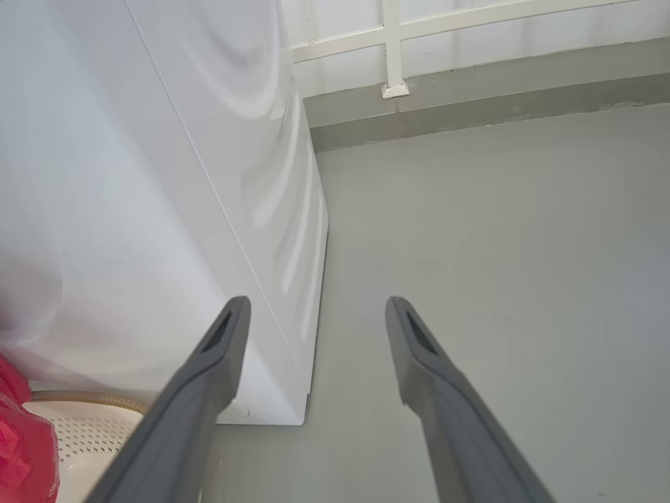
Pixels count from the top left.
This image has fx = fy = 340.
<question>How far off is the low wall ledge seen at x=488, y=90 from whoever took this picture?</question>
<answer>The camera is 0.981 m from the low wall ledge seen at x=488, y=90.</answer>
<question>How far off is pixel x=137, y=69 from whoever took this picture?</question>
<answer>The camera is 0.175 m from pixel x=137, y=69.</answer>
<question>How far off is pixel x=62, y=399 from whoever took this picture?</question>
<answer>The camera is 0.365 m from pixel x=62, y=399.</answer>
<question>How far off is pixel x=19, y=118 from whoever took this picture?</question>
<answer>The camera is 0.158 m from pixel x=19, y=118.</answer>
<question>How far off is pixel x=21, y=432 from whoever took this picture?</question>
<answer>The camera is 0.284 m from pixel x=21, y=432.</answer>
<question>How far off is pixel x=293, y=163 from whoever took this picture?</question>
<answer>The camera is 0.491 m from pixel x=293, y=163.</answer>
